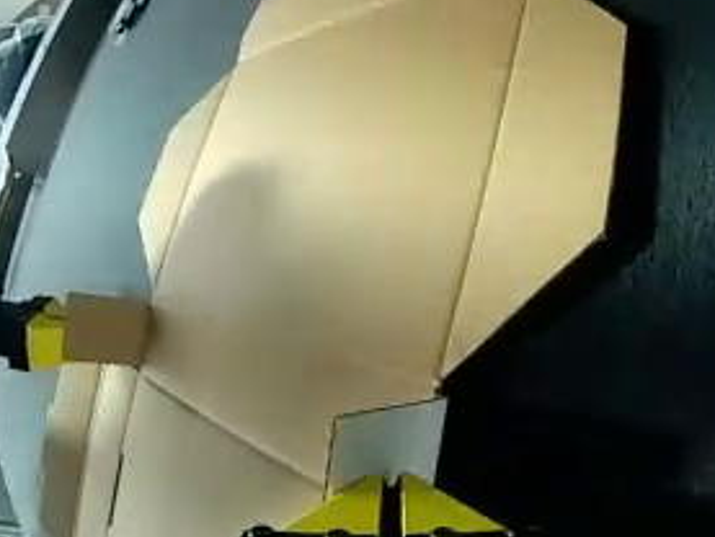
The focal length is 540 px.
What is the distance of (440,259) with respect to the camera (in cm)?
15.0

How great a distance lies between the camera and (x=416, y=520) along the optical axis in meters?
0.084

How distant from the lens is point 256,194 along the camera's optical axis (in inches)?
8.99

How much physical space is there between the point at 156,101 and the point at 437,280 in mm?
327

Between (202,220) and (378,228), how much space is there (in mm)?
121

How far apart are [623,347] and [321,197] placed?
0.396 feet

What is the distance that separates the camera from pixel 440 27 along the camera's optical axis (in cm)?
17.9

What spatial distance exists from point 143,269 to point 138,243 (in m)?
0.027

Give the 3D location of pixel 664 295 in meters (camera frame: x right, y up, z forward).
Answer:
(0.066, -0.006, 0.104)

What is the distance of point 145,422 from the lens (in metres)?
0.249

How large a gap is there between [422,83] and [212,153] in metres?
0.138

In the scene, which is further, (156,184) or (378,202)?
(156,184)

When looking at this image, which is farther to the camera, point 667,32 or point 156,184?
point 156,184

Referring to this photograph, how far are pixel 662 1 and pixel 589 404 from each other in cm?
11.0

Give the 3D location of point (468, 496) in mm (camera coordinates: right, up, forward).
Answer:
(27, -56, 123)

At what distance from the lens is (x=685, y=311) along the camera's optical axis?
10.0 cm

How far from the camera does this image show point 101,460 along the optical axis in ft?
0.898

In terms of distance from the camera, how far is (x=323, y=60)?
8.90 inches

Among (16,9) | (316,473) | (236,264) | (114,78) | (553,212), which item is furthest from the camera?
(16,9)

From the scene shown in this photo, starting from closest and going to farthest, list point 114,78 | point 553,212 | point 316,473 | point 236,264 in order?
point 553,212 → point 316,473 → point 236,264 → point 114,78

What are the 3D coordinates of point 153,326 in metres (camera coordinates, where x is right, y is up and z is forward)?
(-0.106, -0.030, 0.267)

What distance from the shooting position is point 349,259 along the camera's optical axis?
0.176 m

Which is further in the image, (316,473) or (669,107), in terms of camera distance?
(316,473)
